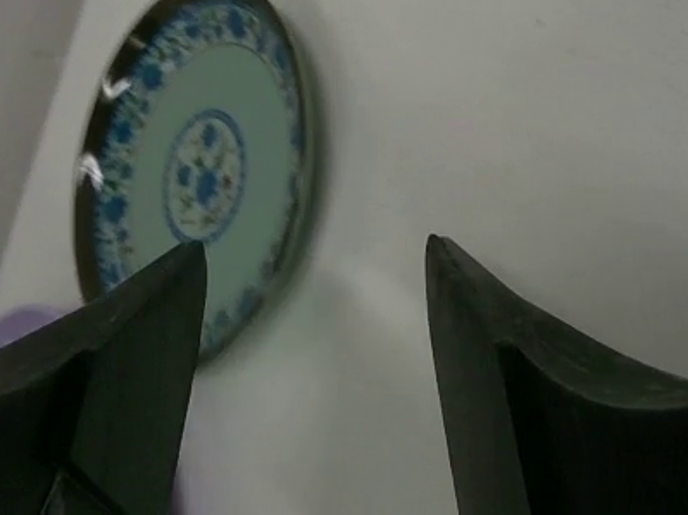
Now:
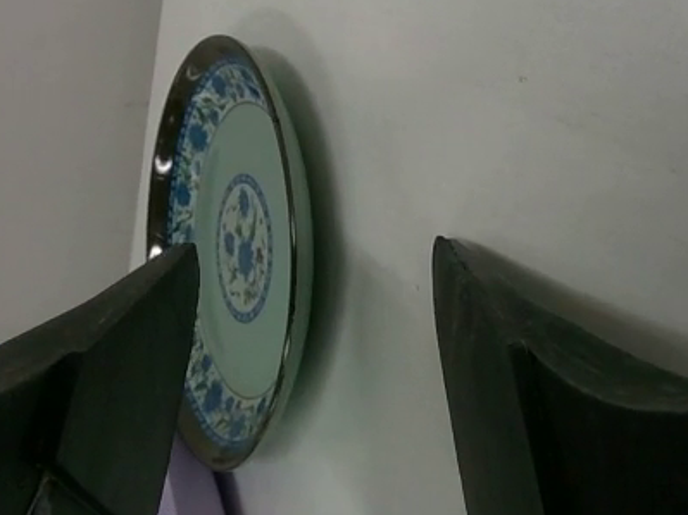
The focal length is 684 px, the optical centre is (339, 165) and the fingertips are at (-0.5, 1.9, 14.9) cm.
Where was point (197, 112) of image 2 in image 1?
[156, 51]
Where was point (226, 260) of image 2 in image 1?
[178, 192]
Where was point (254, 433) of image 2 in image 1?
[216, 342]
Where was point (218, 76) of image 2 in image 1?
[193, 17]
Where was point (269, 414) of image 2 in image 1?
[235, 333]
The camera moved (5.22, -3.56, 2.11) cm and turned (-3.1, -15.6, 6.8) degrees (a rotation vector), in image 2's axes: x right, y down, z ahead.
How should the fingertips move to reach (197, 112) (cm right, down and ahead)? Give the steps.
In image 1: (156, 51)
Lens distortion: small
With the camera's turn undone = (156, 51) rotated by (3.1, 15.6, -6.8) degrees = (331, 28)
Parallax in x = 331 - 197 = 134 px
Pixels from centre = 331 - 339 = -8 px
Depth = (focal length * move right - pixels from centre * move ahead) / parallax = (684 * 5.22 - (-8) * 2.11) / 134 = (3570.48 - (-16.88)) / 134 = 3587.36 / 134 = 26.8 cm
Right of the camera = (x - centre x) * depth / focal length = (197 - 339) * 26.8 / 684 = -5.6 cm
Down from the camera = (y - centre y) * depth / focal length = (112 - 165) * 26.8 / 684 = -2.1 cm
From the fingertips = (right, down, depth) - fingertips = (-5.6, -2.1, 26.8) - (-0.5, 1.9, 14.9) = (-5.1, -4.0, 11.9) cm
Would closing now pinch that exact spot? no
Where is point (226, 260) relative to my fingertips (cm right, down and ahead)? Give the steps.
In image 1: (178, 192)
Lens distortion: small
With the camera's turn undone = (178, 192) rotated by (3.1, 15.6, -6.8) degrees = (369, 162)
Parallax in x = 369 - 226 = 143 px
Pixels from centre = 369 - 339 = 30 px
Depth = (focal length * move right - pixels from centre * move ahead) / parallax = (684 * 5.22 - 30 * 2.11) / 143 = (3570.48 - 63.3) / 143 = 3507.18 / 143 = 24.5 cm
Right of the camera = (x - centre x) * depth / focal length = (226 - 339) * 24.5 / 684 = -4.0 cm
Down from the camera = (y - centre y) * depth / focal length = (260 - 165) * 24.5 / 684 = 3.4 cm
From the fingertips = (right, down, depth) - fingertips = (-4.0, 3.4, 24.5) - (-0.5, 1.9, 14.9) = (-3.5, 1.5, 9.6) cm
Would closing now pinch that exact spot? no
